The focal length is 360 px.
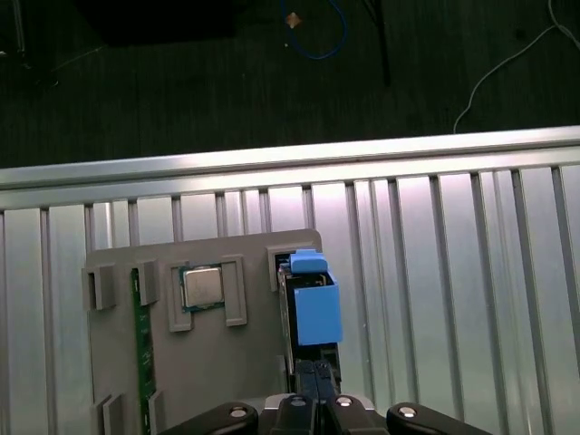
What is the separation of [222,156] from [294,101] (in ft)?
2.97

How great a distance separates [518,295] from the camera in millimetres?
327

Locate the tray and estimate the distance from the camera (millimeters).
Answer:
(227, 362), 307 millimeters

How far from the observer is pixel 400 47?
1201 millimetres

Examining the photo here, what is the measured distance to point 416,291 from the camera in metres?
0.32

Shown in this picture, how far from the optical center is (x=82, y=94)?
3.735 feet

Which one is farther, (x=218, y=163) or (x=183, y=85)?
(x=183, y=85)

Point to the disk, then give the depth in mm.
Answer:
(313, 304), 164 mm

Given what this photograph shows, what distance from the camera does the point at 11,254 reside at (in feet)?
1.03

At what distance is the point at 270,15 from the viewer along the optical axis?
1184 millimetres

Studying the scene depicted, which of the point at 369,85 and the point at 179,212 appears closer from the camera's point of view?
the point at 179,212

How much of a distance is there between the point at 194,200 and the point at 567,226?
348 mm

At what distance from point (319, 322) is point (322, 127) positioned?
3.483 ft

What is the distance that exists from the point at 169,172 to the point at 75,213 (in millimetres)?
91

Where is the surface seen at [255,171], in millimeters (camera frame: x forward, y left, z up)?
(329, 32, 46)

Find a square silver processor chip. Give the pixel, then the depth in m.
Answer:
[204,285], 0.302 m

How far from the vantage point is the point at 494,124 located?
1.20 meters

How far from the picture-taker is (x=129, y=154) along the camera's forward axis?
1.13 meters

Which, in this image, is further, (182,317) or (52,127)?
(52,127)

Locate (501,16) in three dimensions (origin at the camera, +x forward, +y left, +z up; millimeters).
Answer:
(1231, -735, 712)

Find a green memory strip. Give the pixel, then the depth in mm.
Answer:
(140, 352), 283 mm
